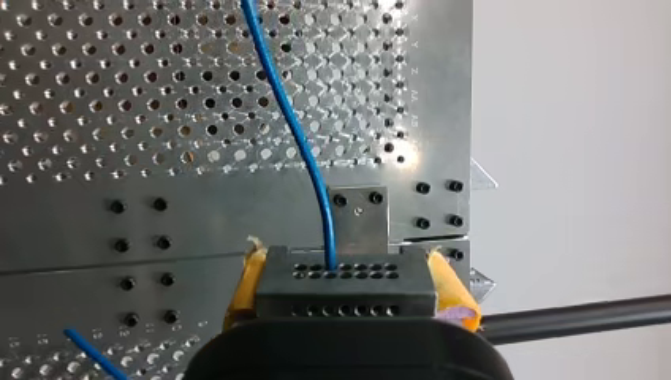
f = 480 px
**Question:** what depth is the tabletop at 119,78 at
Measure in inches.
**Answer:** 13.8 inches

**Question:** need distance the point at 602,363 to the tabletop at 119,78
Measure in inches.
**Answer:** 20.9 inches

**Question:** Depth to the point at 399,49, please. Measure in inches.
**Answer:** 15.0 inches

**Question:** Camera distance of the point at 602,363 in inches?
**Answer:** 19.7 inches

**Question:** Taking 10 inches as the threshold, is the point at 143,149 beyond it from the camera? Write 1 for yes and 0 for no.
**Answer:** 1

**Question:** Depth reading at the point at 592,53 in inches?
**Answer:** 16.6 inches

